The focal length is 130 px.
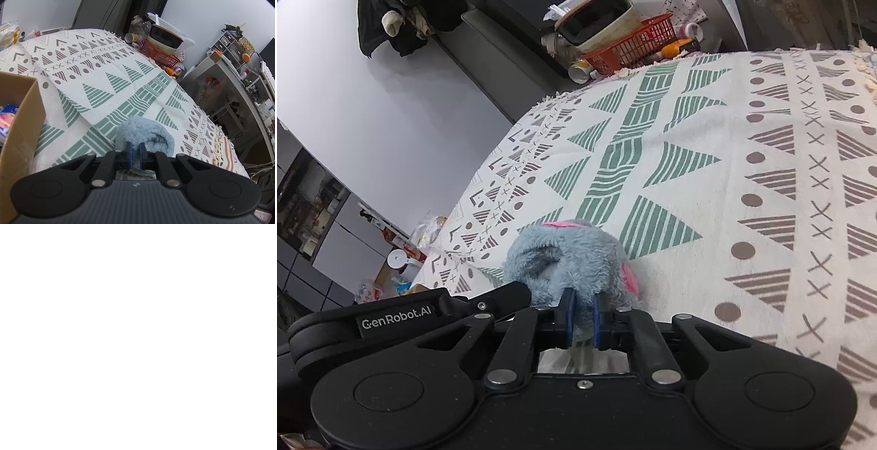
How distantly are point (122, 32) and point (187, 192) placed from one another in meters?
0.77

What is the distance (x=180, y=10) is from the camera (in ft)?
2.15

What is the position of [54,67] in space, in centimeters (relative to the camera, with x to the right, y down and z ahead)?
(-21.0, -12.2, 26.5)

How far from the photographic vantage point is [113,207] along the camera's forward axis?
0.04 meters

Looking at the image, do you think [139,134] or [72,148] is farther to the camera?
[72,148]

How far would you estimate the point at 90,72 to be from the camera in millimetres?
310

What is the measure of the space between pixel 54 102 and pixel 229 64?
1.894 feet

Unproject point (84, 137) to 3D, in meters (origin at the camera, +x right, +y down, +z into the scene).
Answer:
(-0.087, 0.040, 0.204)

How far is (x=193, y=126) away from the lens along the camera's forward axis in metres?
0.40

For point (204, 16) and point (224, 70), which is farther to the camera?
point (204, 16)

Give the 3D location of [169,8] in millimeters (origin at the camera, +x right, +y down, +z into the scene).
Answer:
(249, -785, 684)

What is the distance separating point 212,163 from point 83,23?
5.352 ft

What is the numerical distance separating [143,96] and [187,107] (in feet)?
0.60

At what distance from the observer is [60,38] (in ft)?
1.06

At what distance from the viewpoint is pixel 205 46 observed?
0.71 metres

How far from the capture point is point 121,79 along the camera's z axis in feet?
1.14

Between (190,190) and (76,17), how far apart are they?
1.72 m

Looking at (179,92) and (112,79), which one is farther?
(179,92)

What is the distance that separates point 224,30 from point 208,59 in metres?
0.45

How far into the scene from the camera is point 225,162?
14.55 inches

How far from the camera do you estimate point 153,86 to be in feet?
1.33

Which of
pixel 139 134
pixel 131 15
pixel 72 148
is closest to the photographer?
pixel 139 134

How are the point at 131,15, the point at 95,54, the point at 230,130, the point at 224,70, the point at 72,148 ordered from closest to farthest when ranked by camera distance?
the point at 72,148
the point at 95,54
the point at 224,70
the point at 131,15
the point at 230,130
